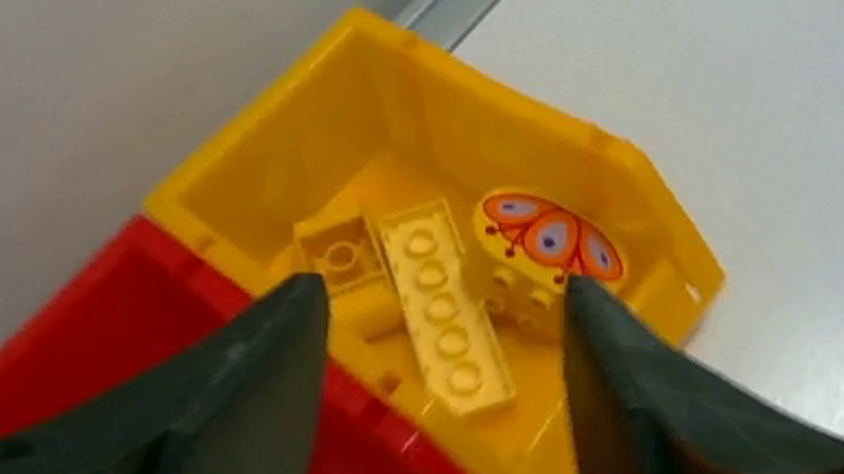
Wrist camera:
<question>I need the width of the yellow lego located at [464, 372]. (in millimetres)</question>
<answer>It measures about 29mm.</answer>
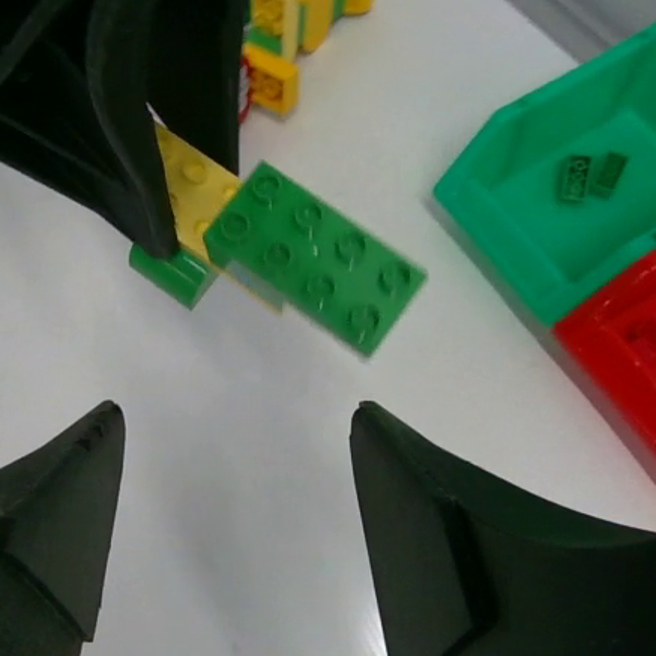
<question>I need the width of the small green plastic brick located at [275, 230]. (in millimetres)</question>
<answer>It measures about 31mm.</answer>
